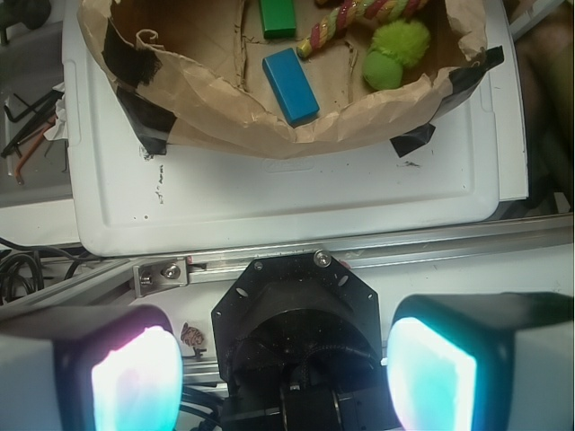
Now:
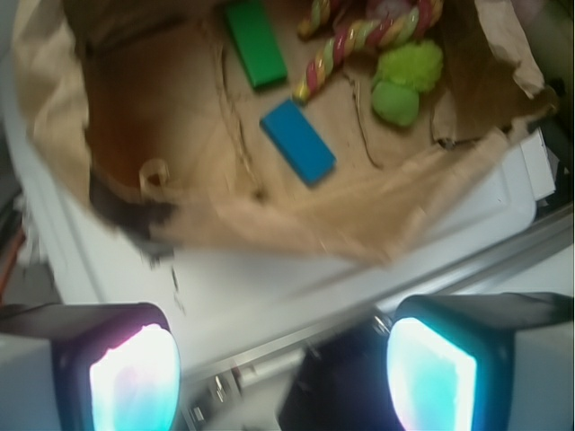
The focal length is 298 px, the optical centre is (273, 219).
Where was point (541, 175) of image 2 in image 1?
[515, 178]
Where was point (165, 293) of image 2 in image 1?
[150, 182]
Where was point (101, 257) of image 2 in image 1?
[109, 142]
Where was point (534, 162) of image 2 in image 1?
[507, 162]
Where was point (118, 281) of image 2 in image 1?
[116, 164]
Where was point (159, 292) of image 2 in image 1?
[145, 180]
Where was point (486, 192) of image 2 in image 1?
[451, 175]
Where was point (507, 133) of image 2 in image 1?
[432, 79]
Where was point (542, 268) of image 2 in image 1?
[493, 262]
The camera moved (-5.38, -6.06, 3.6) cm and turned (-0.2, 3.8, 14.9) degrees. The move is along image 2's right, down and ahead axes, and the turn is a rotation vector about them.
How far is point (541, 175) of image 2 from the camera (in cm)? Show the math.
Match in image 1: (515, 178)
Lens distortion: too large to triangulate
Depth by eye: about 26.0 cm
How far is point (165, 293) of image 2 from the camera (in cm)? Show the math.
Match in image 1: (150, 182)
Lens distortion: small
Without the rotation = (150, 182) rotated by (0.2, -3.8, -14.9) degrees = (121, 216)
Disparity in y = 216 - 293 = -77 px
Pixels from centre = 216 - 219 = -3 px
Depth = (focal length * move down - pixels from centre * move ahead) / disparity = (298 * (-6.06) - (-3) * 3.6) / (-77) = (-1805.88 - (-10.8)) / (-77) = -1795.08 / (-77) = 23.3 cm
